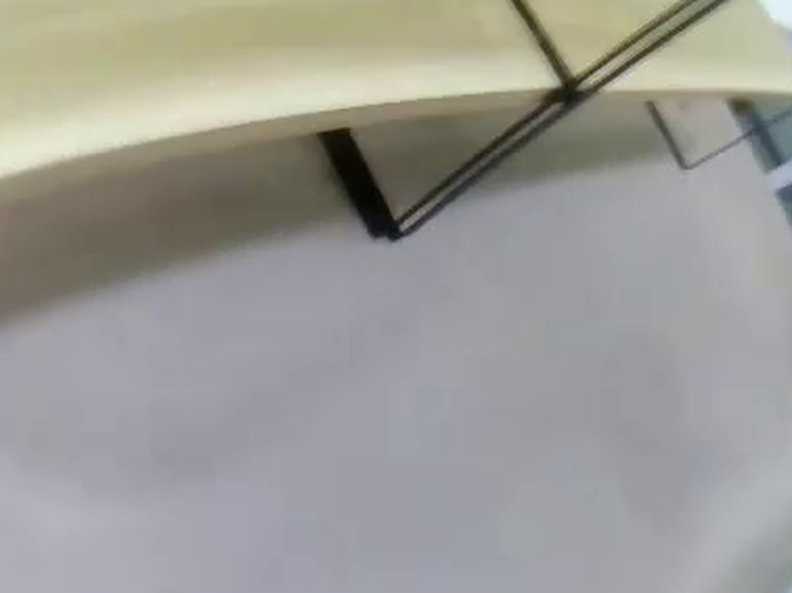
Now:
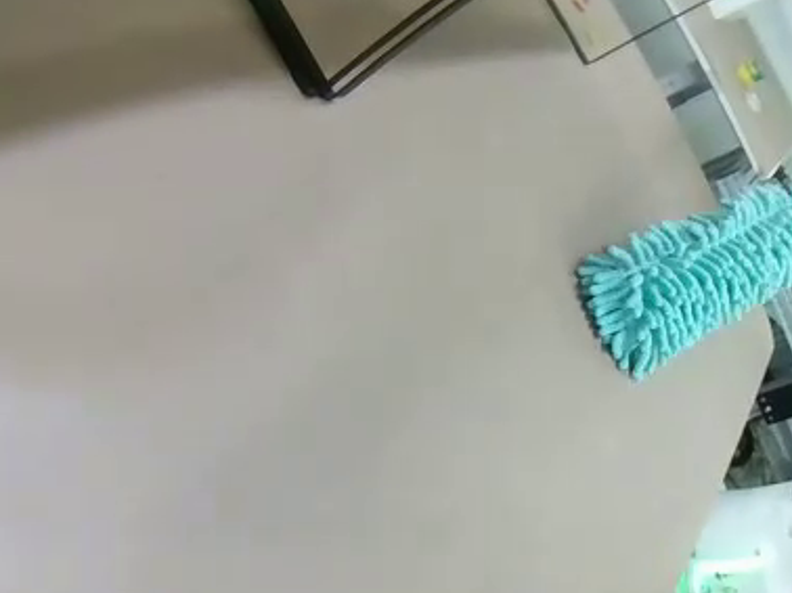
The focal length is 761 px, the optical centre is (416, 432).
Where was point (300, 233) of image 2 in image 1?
[356, 370]
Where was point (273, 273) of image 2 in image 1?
[325, 409]
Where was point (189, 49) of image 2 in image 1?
[263, 198]
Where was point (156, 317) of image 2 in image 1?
[214, 449]
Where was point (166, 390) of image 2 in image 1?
[217, 512]
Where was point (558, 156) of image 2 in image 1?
[641, 272]
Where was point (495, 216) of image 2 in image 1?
[561, 341]
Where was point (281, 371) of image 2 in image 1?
[324, 497]
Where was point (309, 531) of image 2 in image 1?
out of view
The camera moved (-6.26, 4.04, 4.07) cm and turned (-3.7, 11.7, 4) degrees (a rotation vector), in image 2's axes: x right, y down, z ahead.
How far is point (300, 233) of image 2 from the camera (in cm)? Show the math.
Same point in image 1: (356, 370)
Lens distortion: small
With the camera's turn undone = (356, 370) rotated by (3.7, -11.7, -4) degrees = (188, 327)
Shift in x = 188 - 300 = -112 px
Pixels from centre = 188 - 416 = -228 px
Depth = (focal length · move right - pixels from centre · move ahead) / shift = (761 · (-6.26) - (-228) · 4.07) / (-112) = (-4763.86 - (-927.96)) / (-112) = -3835.9 / (-112) = 34.2 cm
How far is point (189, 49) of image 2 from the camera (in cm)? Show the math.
Same point in image 1: (263, 198)
Lens distortion: too large to triangulate
Estimated depth ≈ 32.3 cm
